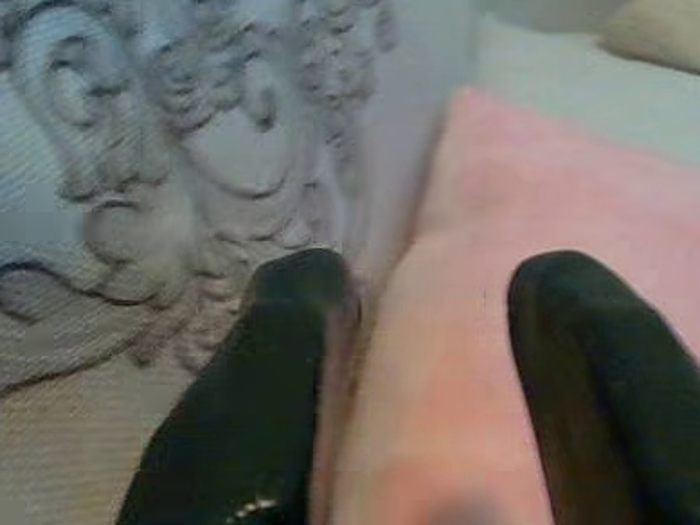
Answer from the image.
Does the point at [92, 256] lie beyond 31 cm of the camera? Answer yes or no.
no
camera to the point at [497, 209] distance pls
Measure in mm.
260 mm
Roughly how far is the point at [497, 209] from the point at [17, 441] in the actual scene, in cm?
18.4 cm
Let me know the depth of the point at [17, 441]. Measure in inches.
4.5 in
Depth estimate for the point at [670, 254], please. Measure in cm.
22.7 cm
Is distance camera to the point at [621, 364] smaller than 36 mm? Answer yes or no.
no
